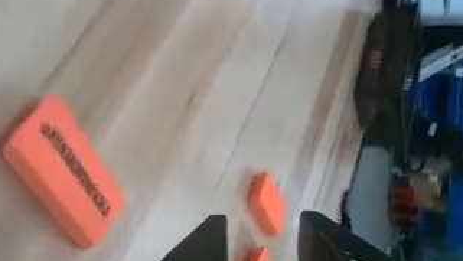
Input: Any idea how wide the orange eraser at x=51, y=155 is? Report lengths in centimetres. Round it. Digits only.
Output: 2
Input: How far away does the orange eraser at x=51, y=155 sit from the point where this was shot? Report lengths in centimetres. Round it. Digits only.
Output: 14
